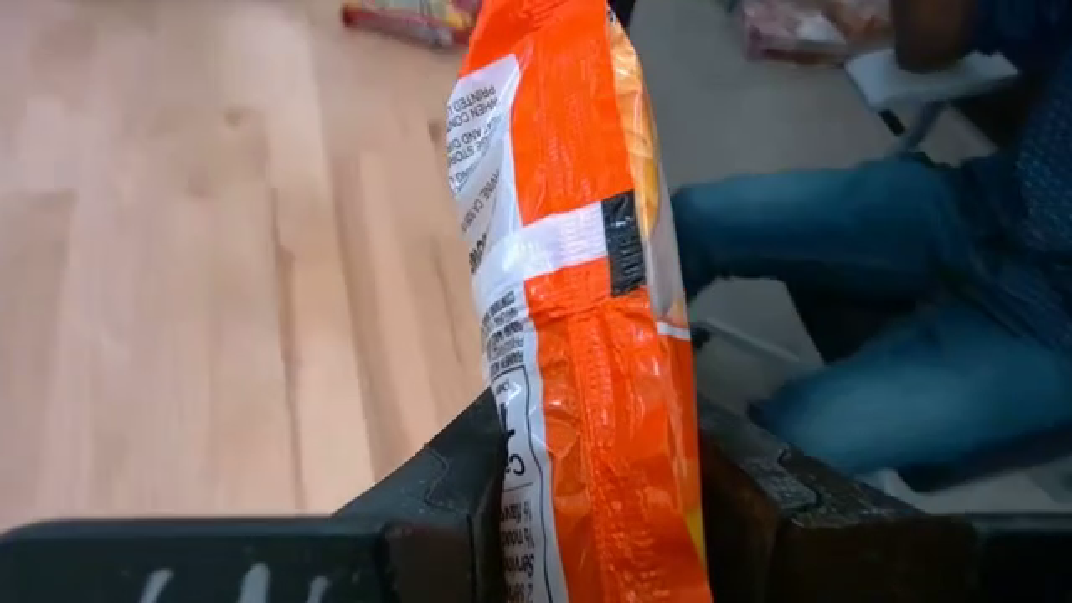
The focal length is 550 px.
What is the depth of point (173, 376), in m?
0.36
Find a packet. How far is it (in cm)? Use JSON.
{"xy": [553, 149], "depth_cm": 7.9}
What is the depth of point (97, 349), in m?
0.36
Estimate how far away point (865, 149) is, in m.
1.89
